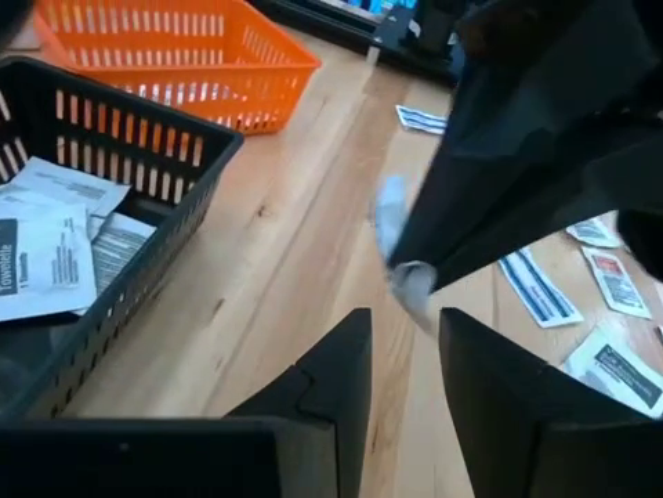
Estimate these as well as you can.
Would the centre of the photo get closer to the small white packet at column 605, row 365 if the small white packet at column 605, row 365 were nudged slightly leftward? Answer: Yes.
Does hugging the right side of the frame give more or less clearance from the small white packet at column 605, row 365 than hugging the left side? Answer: Less.
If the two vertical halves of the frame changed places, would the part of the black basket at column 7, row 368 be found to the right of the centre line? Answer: Yes.
